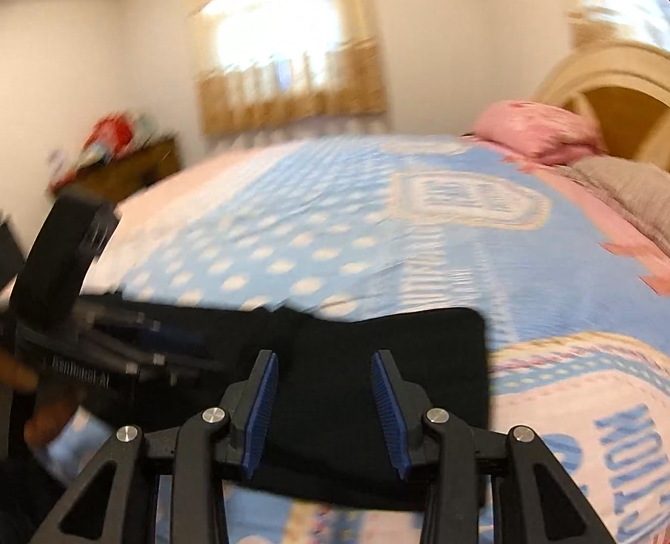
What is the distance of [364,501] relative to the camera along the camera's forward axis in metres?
0.126

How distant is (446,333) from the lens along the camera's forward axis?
8.23 inches

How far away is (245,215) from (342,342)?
0.391m

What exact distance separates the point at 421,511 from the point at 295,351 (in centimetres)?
15.0

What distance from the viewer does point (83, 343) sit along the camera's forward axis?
0.352 ft

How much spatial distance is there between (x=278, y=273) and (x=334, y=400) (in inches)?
7.60

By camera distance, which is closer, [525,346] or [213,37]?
[525,346]

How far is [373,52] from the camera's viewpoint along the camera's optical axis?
1.763 metres

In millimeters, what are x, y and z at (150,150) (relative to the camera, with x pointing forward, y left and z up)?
(2025, 1556, 1056)

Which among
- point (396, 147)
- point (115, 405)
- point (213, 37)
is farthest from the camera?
point (213, 37)

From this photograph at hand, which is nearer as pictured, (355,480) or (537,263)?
(355,480)

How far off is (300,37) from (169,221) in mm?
2082

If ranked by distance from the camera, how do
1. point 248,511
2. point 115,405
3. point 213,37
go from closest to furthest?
point 248,511, point 115,405, point 213,37

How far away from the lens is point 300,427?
17.0 centimetres

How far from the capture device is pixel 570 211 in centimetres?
42.9

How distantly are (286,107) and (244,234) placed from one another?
2073 millimetres

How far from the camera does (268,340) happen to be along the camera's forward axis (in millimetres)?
239

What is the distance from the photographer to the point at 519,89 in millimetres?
1410

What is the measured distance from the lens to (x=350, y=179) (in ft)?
2.147

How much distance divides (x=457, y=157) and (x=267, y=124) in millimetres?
1845

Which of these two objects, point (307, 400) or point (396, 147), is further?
point (396, 147)

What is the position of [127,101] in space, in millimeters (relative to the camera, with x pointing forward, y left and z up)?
(2113, 2096, 1783)

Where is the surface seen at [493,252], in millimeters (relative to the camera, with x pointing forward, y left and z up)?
(327, -194, 25)
